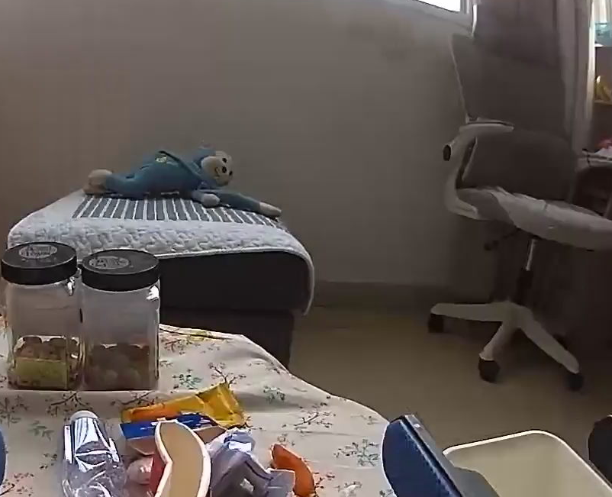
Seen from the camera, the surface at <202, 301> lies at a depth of 83.0 cm.
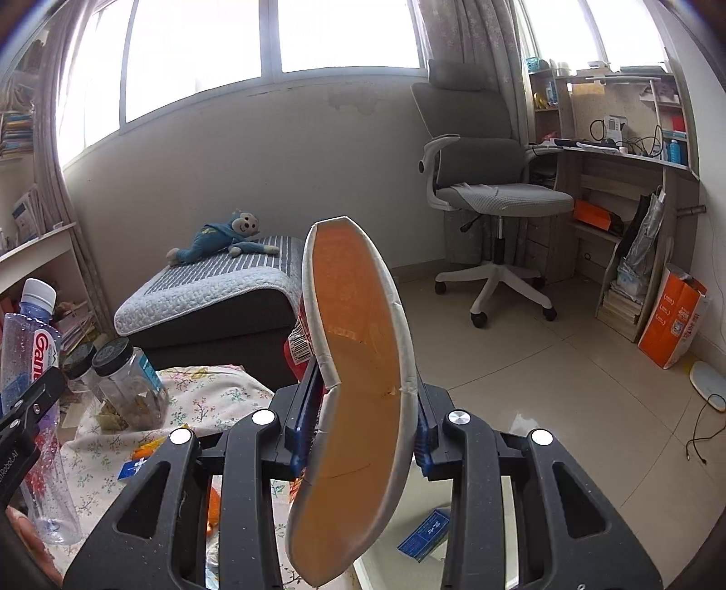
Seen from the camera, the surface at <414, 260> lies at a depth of 140.8 cm.
